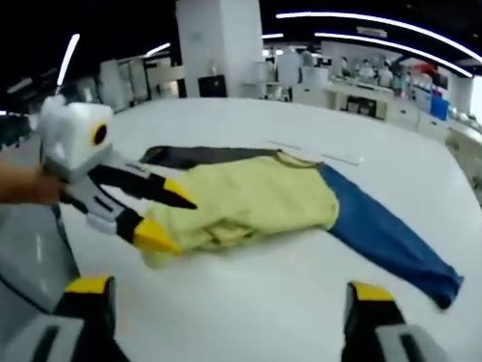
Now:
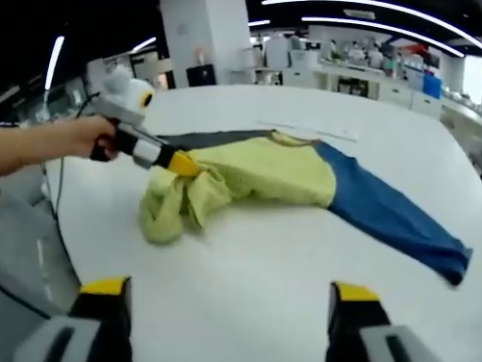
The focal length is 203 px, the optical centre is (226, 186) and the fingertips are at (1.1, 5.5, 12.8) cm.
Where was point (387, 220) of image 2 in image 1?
[385, 245]
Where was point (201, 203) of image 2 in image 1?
[204, 219]
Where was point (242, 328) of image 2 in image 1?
[242, 339]
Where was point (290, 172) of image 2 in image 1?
[293, 194]
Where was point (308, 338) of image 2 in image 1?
[305, 351]
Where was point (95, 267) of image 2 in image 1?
[99, 265]
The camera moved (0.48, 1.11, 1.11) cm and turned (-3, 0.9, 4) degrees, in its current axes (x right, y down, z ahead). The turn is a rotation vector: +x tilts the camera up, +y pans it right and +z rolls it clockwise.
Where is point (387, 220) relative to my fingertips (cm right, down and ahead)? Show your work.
Same point in image 1: (385, 245)
Lens distortion: too large to triangulate
Depth ≈ 22.3 cm
Right of the camera ≈ 23.3 cm
Down from the camera ≈ 5.0 cm
From the fingertips = (right, down, depth) - fingertips = (23.3, 5.0, 22.3) - (1.1, 5.5, 12.8) = (22.2, -0.5, 9.5) cm
Between the fingers? no
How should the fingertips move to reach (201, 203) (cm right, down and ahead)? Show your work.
Same point in image 1: (204, 219)
Lens distortion: small
Without the rotation = (204, 219) rotated by (3, -0.9, -4) degrees = (203, 210)
Shift in y = 210 - 203 = 7 px, too small to triangulate
Depth ≈ 26.9 cm
Right of the camera = (x - centre x) · depth / focal length = (201 - 226) · 26.9 / 203 = -3.3 cm
Down from the camera = (y - centre y) · depth / focal length = (203 - 186) · 26.9 / 203 = 2.3 cm
From the fingertips = (right, down, depth) - fingertips = (-3.3, 2.3, 26.9) - (1.1, 5.5, 12.8) = (-4.4, -3.2, 14.1) cm
Between the fingers? no
